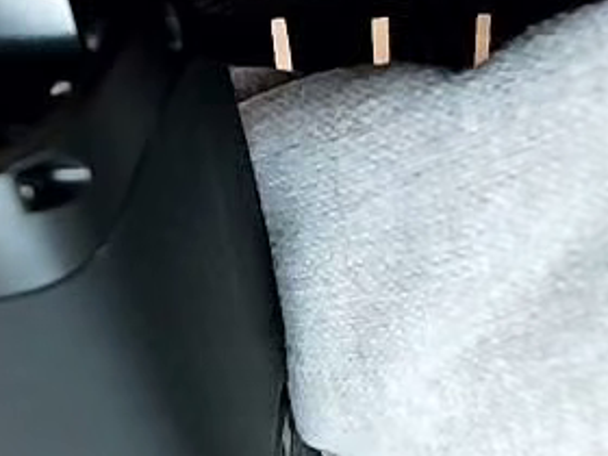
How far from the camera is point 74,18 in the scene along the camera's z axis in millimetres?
52

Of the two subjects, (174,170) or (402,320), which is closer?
(174,170)

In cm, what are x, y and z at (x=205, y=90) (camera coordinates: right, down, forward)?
(-1.0, -1.4, 6.7)

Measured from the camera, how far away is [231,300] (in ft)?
0.246

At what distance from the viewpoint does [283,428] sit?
0.300ft

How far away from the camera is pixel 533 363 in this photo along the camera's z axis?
0.256 ft

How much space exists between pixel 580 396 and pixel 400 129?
3.8 cm

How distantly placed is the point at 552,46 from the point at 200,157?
0.041 metres

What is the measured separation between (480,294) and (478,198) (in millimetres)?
12

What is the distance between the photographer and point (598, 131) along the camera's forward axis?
0.071 m

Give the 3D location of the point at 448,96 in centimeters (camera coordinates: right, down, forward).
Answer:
(1.7, -1.6, 7.6)

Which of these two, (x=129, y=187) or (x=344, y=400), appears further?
(x=344, y=400)

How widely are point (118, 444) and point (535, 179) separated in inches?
2.11

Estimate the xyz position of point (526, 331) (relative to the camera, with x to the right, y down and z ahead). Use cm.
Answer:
(2.7, 1.2, 7.8)

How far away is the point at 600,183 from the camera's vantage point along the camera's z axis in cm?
7.3

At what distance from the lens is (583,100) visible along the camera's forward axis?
0.071 m

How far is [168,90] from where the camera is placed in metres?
0.061

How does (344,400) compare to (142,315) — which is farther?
(344,400)

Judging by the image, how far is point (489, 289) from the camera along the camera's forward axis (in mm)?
78

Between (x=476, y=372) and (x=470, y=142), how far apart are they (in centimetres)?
2.8

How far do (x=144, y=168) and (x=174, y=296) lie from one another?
14 millimetres
